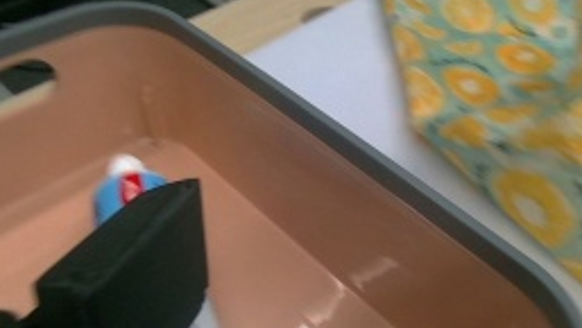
I want to know how far the salmon basket at (510, 265) is from the camera. Tell me briefly.
Answer: Seen from the camera, the salmon basket at (510, 265) lies at a depth of 6.0 in.
the depth at the surface at (447, 50)? Tell me briefly.
Answer: Along the camera's viewing axis, the surface at (447, 50) is 14.9 in out.
Please report the distance between the lens and the surface at (571, 256). Tell me briefly.
Answer: The range from the camera to the surface at (571, 256) is 9.3 in.
